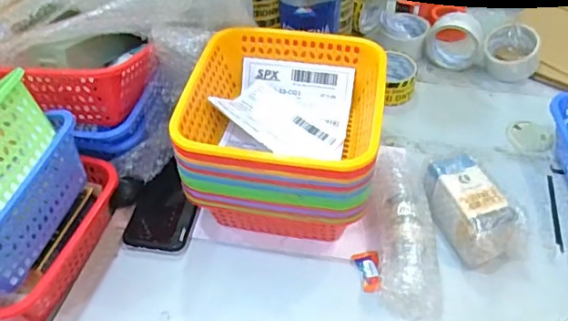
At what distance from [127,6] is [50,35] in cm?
9.8

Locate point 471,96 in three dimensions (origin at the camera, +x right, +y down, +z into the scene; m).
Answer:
(0.310, -0.106, 0.866)

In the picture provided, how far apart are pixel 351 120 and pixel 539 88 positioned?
380mm

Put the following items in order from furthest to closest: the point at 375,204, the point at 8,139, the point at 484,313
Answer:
the point at 375,204 > the point at 484,313 > the point at 8,139

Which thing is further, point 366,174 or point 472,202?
point 472,202

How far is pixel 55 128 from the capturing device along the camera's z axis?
598mm

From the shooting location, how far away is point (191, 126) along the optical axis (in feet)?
1.978

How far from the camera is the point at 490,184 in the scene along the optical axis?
63.9 cm

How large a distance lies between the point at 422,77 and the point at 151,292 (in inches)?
22.44

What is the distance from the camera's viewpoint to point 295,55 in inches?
27.43

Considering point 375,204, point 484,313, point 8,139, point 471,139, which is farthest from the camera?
point 471,139

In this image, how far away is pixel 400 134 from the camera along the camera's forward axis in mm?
814

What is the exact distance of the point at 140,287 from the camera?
2.076 ft

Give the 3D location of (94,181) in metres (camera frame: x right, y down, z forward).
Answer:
(-0.242, 0.026, 0.671)

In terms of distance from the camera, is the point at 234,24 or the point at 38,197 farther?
the point at 234,24

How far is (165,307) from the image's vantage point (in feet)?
2.008

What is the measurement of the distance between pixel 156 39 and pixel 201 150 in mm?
199

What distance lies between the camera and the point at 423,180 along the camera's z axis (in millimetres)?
674

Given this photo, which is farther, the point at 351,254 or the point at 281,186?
the point at 351,254

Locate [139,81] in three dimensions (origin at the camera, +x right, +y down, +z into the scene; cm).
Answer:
(-18.7, -10.2, 68.0)

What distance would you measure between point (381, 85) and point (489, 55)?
0.374 meters

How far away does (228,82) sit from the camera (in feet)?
2.318

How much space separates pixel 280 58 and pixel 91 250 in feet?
1.149
